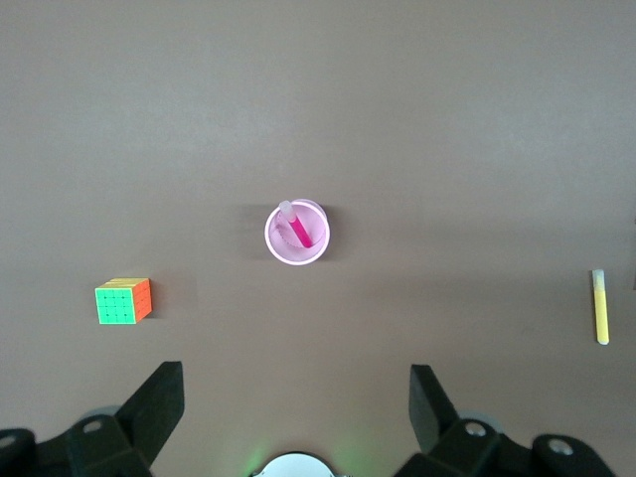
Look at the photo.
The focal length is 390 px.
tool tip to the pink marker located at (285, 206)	15 inches.
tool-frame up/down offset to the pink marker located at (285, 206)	3 inches up.
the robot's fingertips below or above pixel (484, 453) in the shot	Above.
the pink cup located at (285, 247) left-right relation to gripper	Left.
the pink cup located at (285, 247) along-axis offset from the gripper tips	17 inches.
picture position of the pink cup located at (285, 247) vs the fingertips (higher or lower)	Higher.
